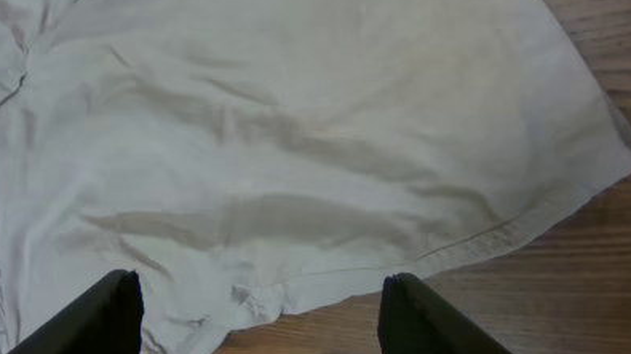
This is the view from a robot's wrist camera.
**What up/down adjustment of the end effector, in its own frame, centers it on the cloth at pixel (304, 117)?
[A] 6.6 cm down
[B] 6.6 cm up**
A

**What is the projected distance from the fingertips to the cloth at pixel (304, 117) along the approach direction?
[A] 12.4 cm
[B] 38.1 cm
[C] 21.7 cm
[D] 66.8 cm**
C

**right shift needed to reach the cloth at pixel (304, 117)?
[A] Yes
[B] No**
A

